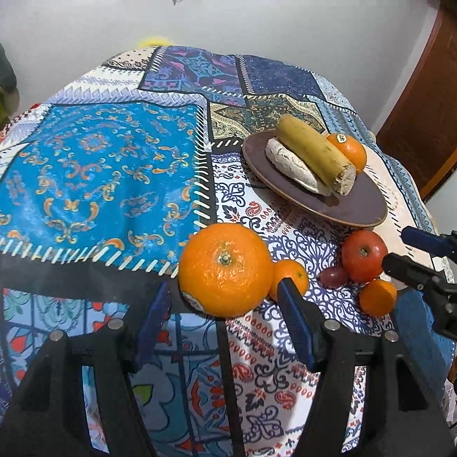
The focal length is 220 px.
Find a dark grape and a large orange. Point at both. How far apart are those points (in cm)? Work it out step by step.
Dark grape: pixel (333, 276), depth ≈ 16.4 cm
Large orange: pixel (224, 269), depth ≈ 12.0 cm
Offset across the image ≈ 9.4 cm
Depth offset = 16.4 - 12.0 = 4.4 cm
Straight-line distance = sqrt(offset across the image^2 + depth offset^2) = sqrt(9.4^2 + 4.4^2) = 10.4 cm
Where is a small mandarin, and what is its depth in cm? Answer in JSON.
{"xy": [293, 270], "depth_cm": 14.6}
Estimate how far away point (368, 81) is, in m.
1.199
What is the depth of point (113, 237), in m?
0.145
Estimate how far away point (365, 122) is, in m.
1.634
